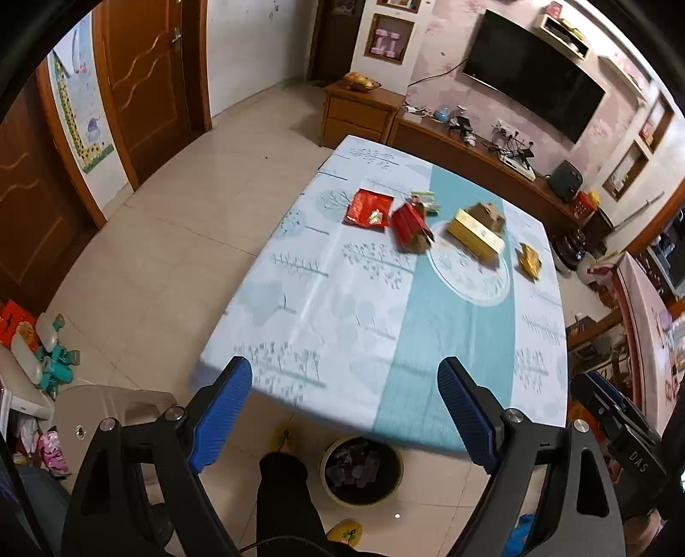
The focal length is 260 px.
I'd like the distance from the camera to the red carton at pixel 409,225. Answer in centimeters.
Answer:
43.6 cm.
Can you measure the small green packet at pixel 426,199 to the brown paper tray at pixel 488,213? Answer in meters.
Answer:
0.150 m.
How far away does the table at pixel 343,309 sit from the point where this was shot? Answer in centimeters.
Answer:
37.9 cm.
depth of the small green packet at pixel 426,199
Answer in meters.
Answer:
0.519 m.
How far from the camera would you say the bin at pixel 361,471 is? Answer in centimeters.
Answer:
73.4 cm.
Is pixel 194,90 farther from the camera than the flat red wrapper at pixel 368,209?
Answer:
Yes.
